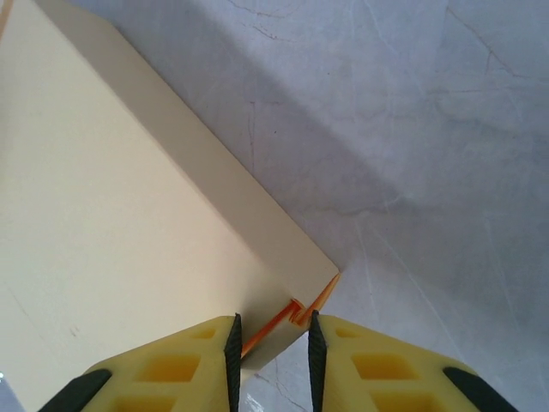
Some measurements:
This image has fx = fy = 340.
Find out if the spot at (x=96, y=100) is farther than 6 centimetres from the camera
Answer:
yes
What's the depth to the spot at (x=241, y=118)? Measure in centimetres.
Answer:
13.0 centimetres
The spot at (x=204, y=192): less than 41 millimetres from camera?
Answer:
no
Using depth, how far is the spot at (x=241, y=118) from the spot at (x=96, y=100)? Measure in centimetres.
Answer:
5.0 centimetres
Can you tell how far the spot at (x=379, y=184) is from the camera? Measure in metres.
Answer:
0.110 metres
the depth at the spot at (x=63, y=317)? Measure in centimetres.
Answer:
12.8 centimetres
